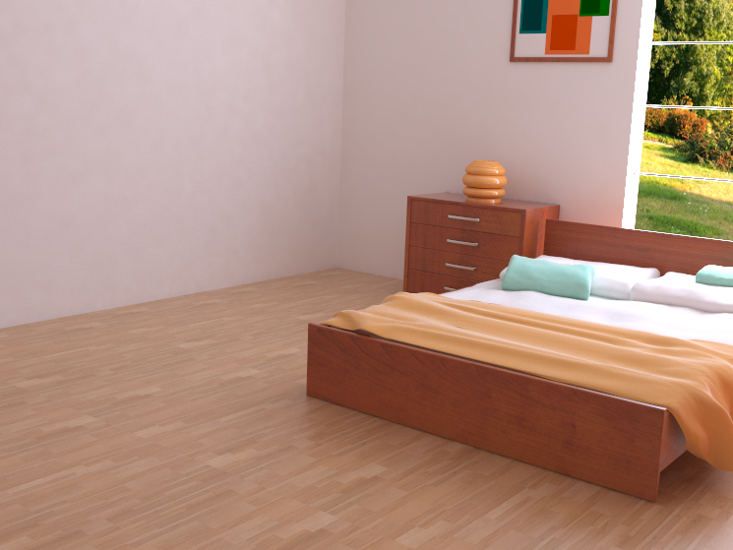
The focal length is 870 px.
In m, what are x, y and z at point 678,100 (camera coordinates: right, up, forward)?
(2.36, 1.32, 6.54)

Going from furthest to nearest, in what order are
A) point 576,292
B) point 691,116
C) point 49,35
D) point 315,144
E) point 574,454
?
1. point 691,116
2. point 315,144
3. point 49,35
4. point 576,292
5. point 574,454

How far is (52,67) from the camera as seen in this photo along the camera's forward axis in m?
4.32

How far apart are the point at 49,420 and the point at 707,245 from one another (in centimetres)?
317

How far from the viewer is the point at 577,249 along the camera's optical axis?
4800 mm

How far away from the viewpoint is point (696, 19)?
6.40 meters

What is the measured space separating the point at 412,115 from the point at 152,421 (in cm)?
317

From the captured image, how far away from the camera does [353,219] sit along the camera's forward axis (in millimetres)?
6108

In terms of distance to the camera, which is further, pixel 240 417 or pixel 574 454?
pixel 240 417

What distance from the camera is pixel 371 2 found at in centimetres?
578

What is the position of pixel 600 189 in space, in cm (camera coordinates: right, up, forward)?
(133, 49, 494)

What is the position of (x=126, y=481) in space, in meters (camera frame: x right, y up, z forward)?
(-0.72, -0.62, 2.65)

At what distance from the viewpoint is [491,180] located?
198 inches

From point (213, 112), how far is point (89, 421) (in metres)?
2.51

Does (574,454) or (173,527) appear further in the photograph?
(574,454)

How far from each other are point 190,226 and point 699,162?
12.6ft

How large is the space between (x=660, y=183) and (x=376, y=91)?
2.42 meters

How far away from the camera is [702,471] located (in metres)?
2.86

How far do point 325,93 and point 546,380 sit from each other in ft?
11.7

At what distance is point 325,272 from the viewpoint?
607cm

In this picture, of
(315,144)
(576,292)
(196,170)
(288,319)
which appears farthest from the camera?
(315,144)

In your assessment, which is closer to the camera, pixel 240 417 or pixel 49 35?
pixel 240 417

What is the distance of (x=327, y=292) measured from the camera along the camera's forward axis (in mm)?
5407
